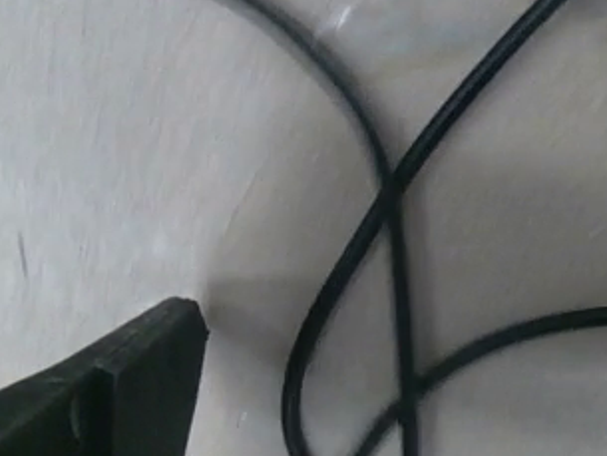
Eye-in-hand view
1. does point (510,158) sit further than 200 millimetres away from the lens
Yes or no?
No
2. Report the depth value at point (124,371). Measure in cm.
11.5 centimetres
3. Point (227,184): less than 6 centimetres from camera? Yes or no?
No
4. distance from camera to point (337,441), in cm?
16.7 centimetres
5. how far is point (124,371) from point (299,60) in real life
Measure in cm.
6.0 centimetres
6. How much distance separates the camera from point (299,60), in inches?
5.7 inches
